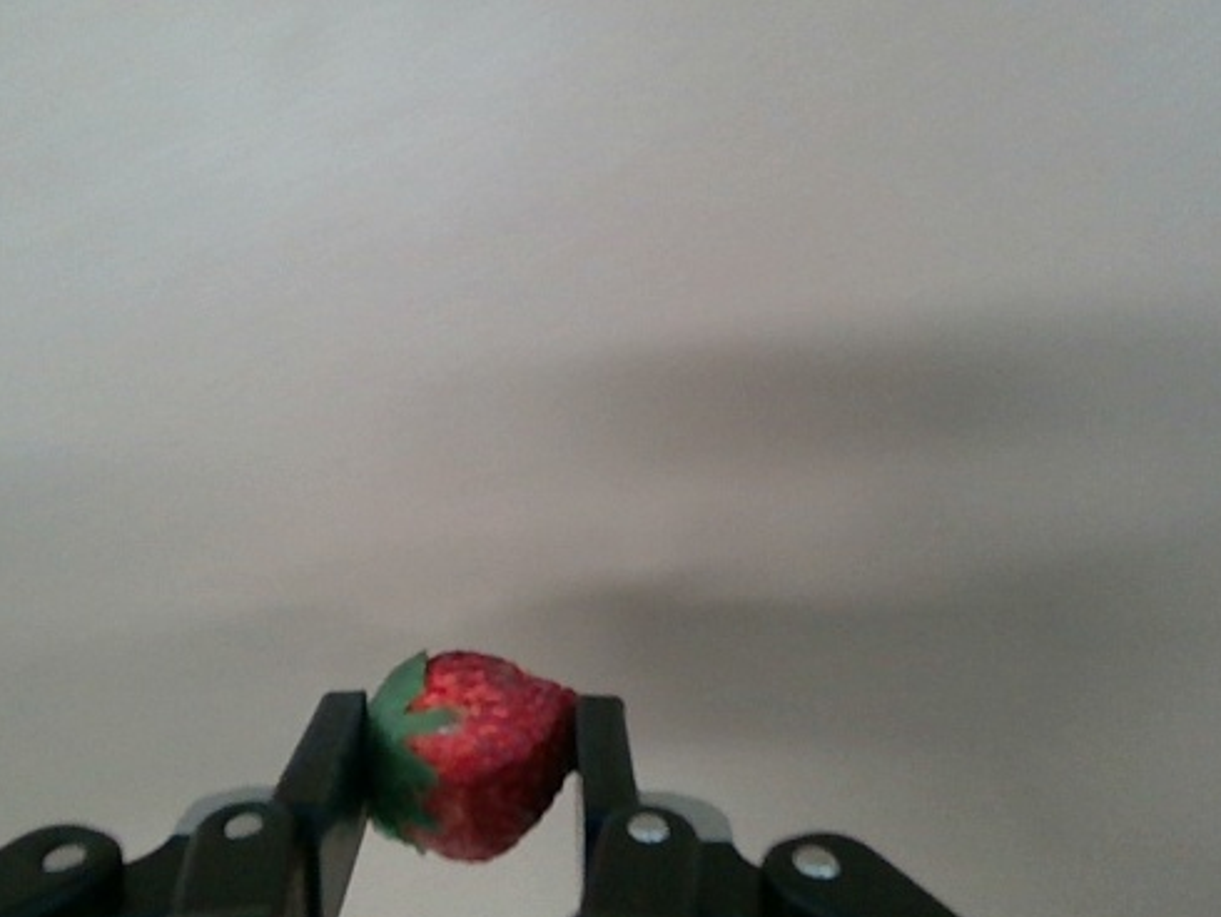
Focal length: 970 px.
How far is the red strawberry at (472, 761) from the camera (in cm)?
14.3
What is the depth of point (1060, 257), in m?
0.210
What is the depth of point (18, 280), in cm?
23.4
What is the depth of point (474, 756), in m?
0.142
